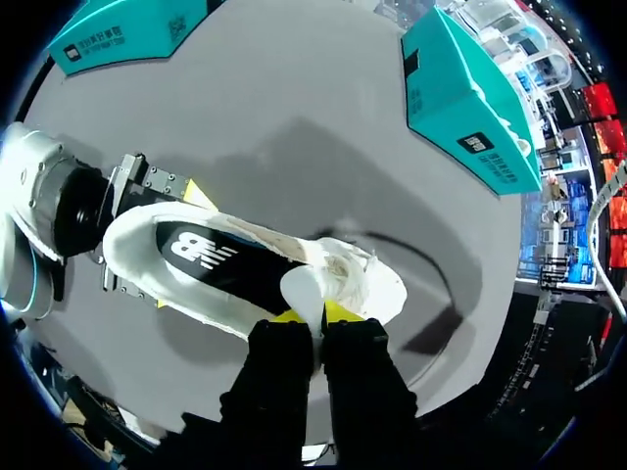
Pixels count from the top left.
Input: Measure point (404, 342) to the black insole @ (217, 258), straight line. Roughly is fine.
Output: roughly 302 mm
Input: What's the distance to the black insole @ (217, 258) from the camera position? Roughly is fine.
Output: The black insole @ (217, 258) sits about 167 mm away.
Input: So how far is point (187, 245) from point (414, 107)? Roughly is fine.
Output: Around 361 mm, point to point.
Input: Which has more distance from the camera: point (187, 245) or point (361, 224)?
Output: I'd go with point (361, 224).
